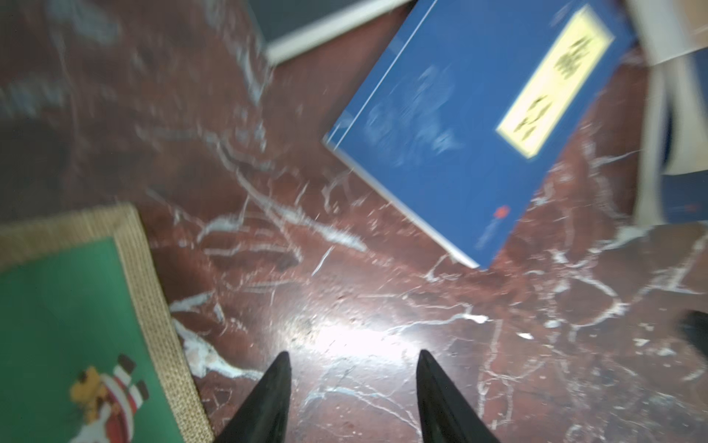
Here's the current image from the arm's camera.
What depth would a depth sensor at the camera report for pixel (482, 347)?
20.2 cm.
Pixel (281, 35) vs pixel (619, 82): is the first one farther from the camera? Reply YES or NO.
NO.
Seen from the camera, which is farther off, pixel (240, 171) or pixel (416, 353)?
Pixel (416, 353).
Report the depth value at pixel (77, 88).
12.5 cm.
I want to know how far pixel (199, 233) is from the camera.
14.6 cm.
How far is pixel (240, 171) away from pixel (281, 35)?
7.1 cm.
